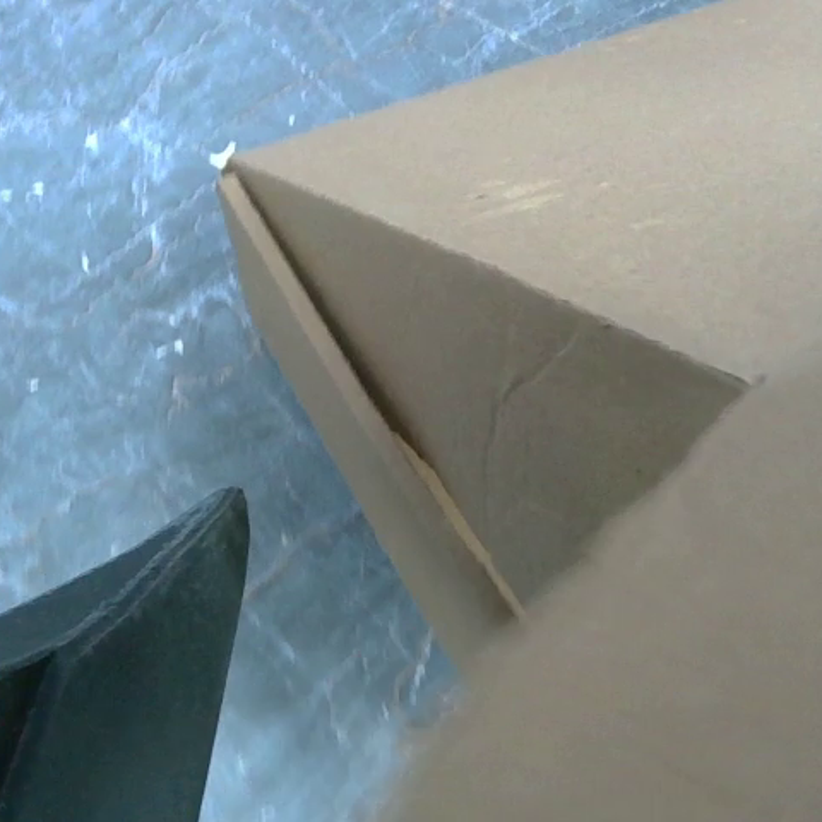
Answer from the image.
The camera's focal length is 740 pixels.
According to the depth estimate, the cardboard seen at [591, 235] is 11.1 centimeters from the camera.
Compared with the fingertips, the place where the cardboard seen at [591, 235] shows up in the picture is higher.
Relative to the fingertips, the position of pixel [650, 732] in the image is lower.
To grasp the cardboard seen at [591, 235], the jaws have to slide right.
